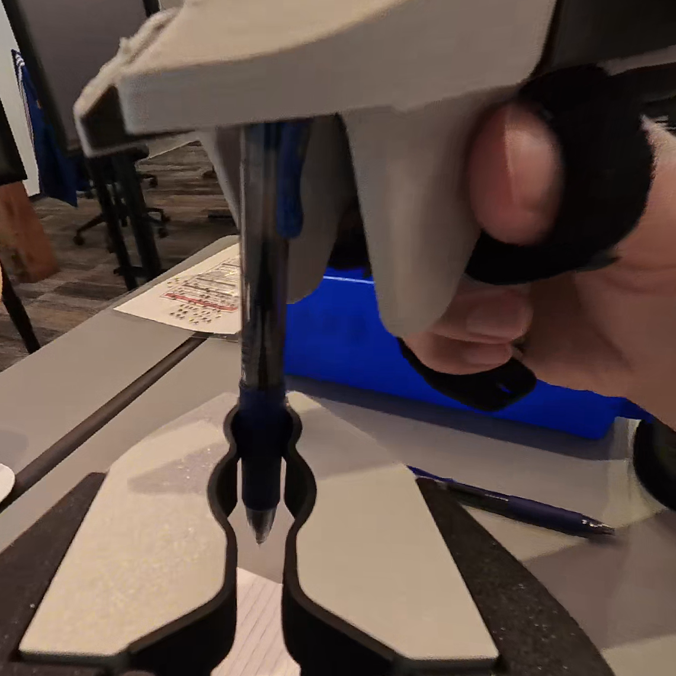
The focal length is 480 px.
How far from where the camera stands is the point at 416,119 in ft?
0.259

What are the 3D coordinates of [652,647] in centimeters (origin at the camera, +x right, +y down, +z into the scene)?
(14.4, 14.8, 22.6)

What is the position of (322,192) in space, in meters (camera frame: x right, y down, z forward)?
(-0.006, -0.033, 0.123)

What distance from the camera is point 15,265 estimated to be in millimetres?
2762

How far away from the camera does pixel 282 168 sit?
0.286ft

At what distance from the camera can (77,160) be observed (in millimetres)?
3013

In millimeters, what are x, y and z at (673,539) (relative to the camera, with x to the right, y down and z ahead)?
(184, 117, 284)

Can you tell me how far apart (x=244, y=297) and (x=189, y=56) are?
0.149 ft

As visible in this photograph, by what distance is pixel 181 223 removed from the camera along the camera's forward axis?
362.4cm

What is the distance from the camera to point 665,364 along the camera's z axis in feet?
0.547

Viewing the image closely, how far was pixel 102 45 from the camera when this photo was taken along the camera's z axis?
0.779 meters

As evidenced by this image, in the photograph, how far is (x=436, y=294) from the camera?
0.102m

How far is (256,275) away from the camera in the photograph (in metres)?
0.096
